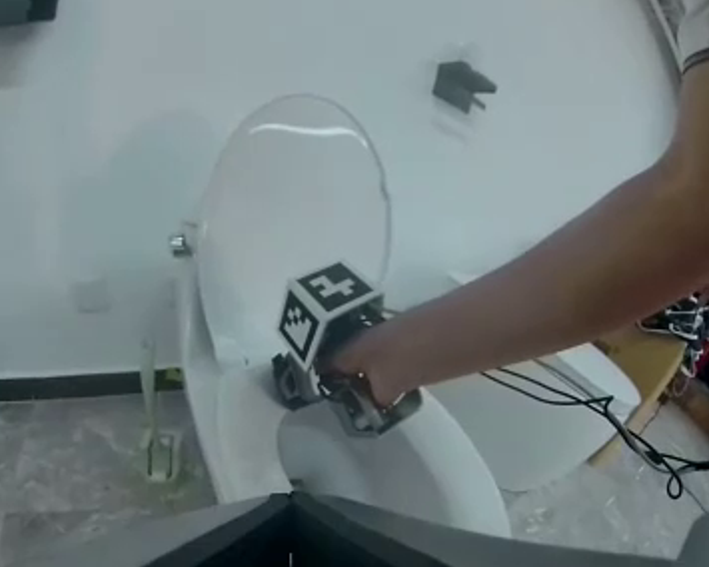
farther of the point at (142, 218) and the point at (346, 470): The point at (142, 218).
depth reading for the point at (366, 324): 10.9 inches.
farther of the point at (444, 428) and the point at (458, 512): The point at (444, 428).
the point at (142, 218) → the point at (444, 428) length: 30.1 inches.
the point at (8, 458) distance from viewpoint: 14.4 inches.
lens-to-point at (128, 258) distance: 24.4 inches.
